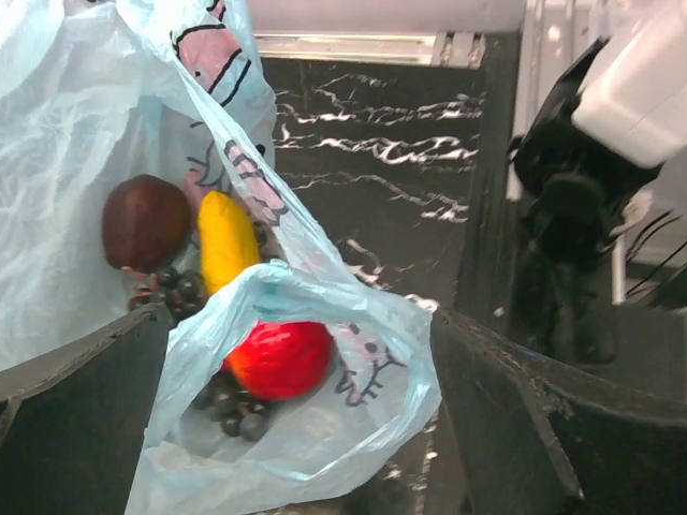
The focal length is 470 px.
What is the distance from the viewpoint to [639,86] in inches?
8.85

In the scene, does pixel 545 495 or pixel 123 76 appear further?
pixel 123 76

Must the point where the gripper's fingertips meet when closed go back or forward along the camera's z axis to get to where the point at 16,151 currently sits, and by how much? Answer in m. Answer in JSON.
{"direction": "forward", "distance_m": 0.072}

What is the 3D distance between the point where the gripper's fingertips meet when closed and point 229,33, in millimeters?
155

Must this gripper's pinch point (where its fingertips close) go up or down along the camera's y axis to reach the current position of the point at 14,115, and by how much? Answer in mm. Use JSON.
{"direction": "up", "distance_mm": 89}

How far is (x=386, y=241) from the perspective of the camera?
0.405 meters

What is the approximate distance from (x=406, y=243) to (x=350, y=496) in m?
0.202

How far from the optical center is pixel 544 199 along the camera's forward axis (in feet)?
0.955

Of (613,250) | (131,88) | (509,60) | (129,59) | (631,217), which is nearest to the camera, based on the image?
(129,59)

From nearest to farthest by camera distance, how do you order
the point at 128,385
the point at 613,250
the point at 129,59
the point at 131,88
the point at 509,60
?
the point at 128,385
the point at 129,59
the point at 131,88
the point at 613,250
the point at 509,60

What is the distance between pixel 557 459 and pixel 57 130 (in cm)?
27.3

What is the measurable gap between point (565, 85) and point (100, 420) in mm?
296

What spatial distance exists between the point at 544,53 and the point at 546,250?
0.242 m

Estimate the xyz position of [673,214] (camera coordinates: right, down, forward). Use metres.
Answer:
(0.263, -0.035, 0.391)

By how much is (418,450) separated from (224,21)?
0.960ft

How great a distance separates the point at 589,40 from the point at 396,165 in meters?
0.245

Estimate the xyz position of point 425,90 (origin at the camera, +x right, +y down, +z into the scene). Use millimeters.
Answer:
(83, -170, 482)

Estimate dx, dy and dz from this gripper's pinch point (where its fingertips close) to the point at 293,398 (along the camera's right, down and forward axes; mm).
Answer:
(-21, 83, 184)

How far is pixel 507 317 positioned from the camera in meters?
0.366

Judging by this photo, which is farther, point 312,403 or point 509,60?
point 509,60

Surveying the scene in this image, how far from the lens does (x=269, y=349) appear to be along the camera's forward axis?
1.007 feet

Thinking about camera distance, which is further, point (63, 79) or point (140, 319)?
point (63, 79)

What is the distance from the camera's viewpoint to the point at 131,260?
36.3 cm

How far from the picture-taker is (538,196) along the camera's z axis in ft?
1.002

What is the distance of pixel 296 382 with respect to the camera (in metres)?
0.316

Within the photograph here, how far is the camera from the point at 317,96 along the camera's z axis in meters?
0.495

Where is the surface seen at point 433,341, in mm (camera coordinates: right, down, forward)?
(29, 27, 152)
